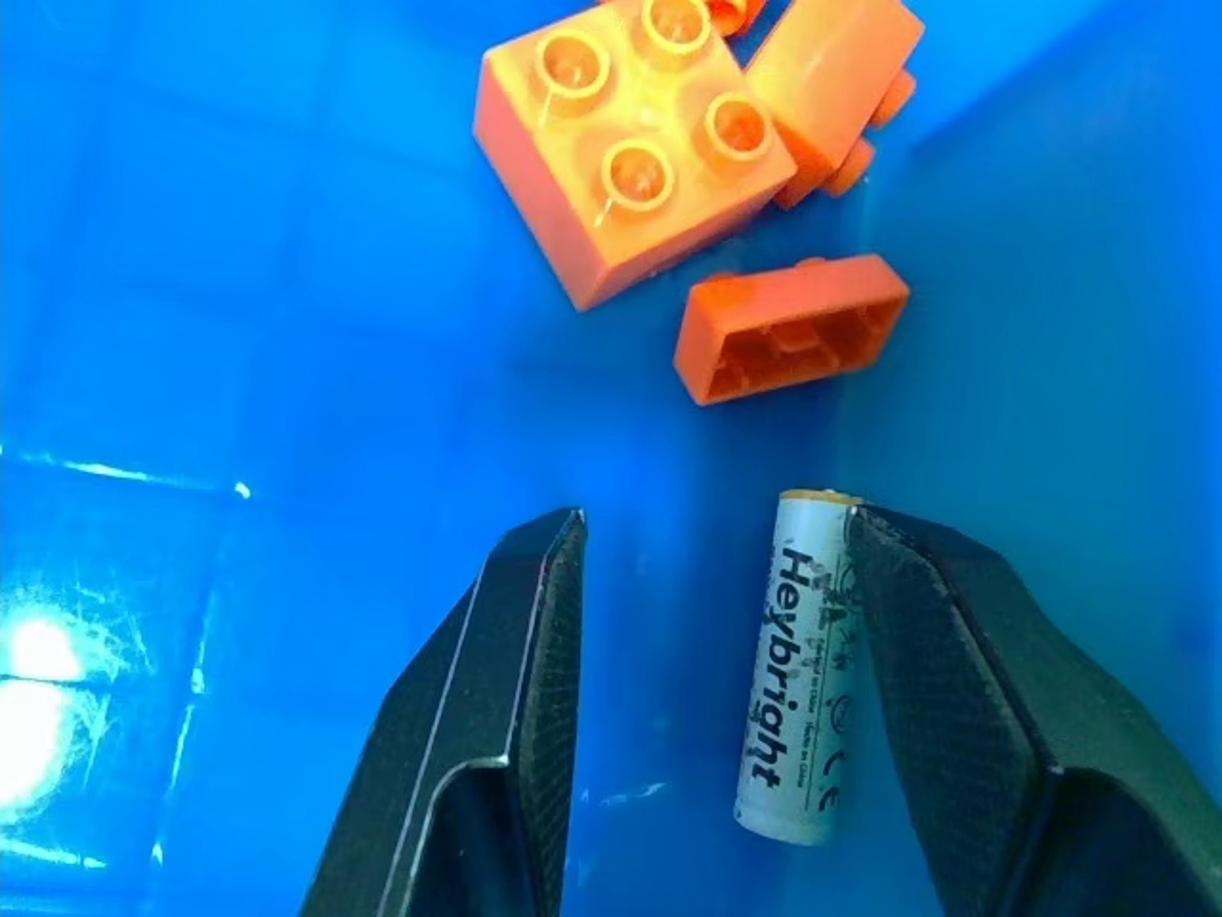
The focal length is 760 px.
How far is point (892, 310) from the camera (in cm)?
12.0
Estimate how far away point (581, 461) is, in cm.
12.5
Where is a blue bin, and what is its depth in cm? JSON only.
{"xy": [302, 367], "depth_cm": 11.7}
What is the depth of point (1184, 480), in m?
0.07
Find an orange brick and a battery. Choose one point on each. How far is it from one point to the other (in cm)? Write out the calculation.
Orange brick: pixel (631, 142), depth ~ 11.0 cm
Battery: pixel (799, 715), depth ~ 11.2 cm
Gap across the image ~ 8.9 cm
Depth gap = 11.2 - 11.0 = 0.2 cm
Total distance = sqrt(gap across the image**2 + depth gap**2) = sqrt(8.9**2 + 0.2**2) = 8.9 cm
